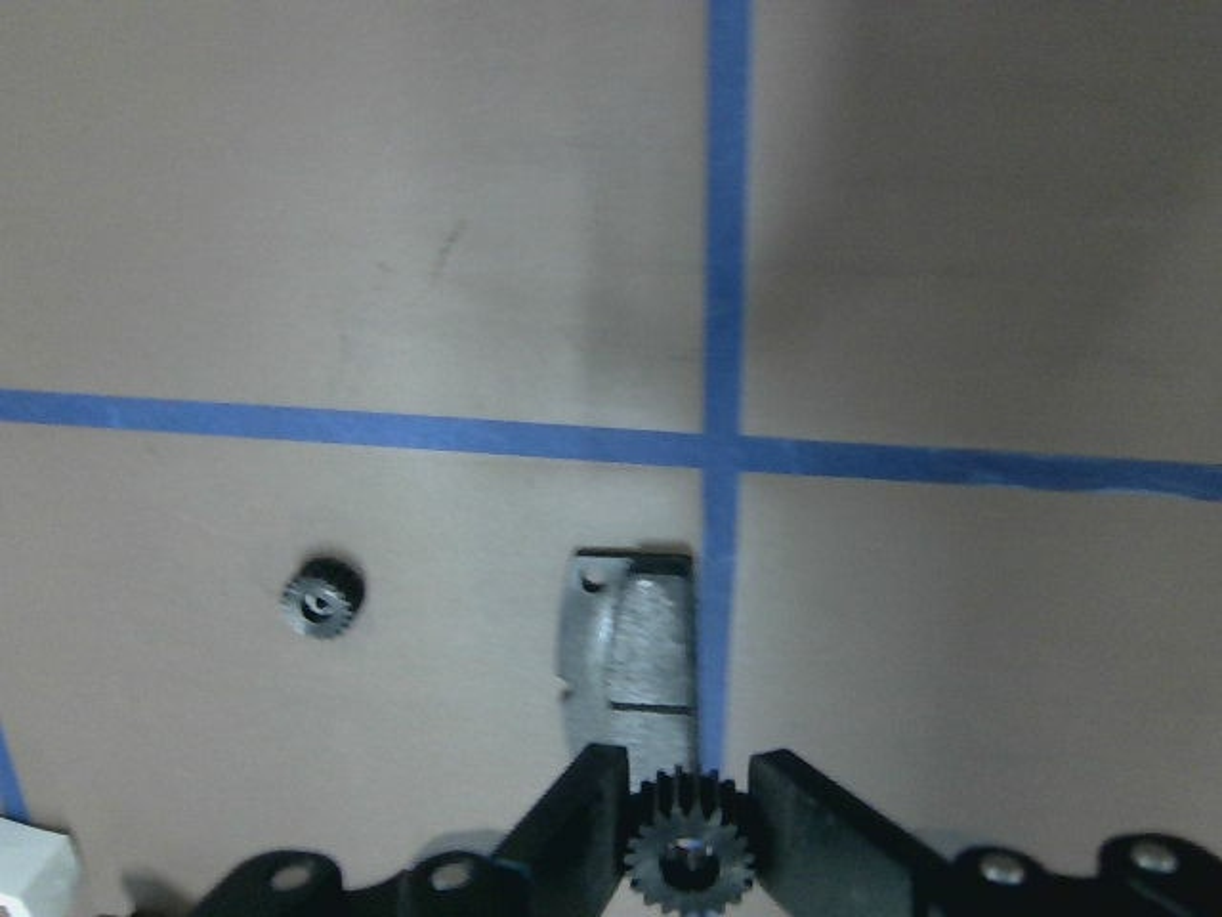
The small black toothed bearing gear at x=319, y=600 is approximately 0.021 meters in width.
